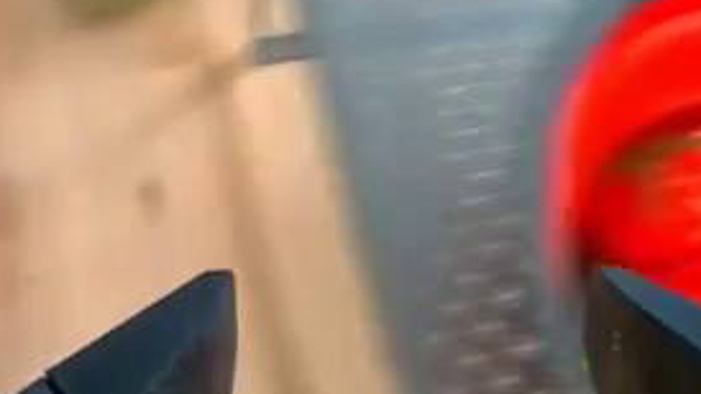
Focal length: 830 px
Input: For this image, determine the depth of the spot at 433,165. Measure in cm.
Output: around 26.3cm
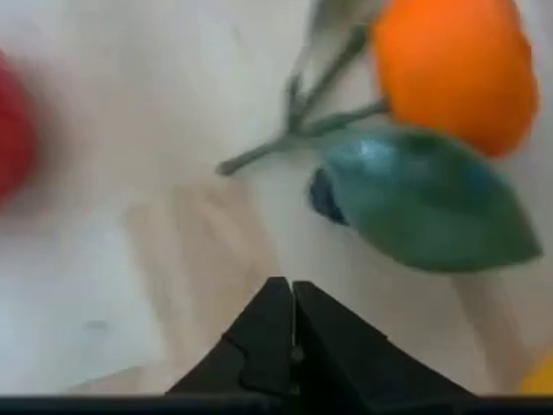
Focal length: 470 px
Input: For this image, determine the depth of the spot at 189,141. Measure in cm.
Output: around 14.7cm
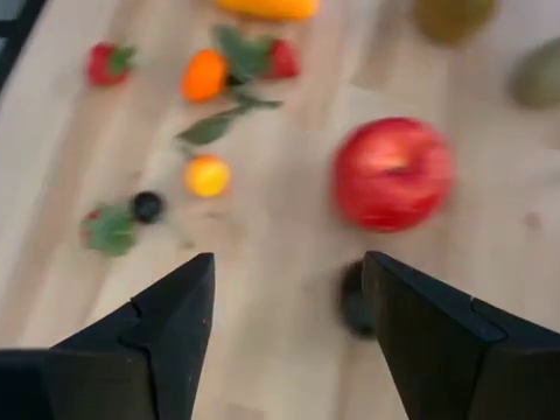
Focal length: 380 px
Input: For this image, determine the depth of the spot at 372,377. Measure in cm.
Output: around 26.4cm
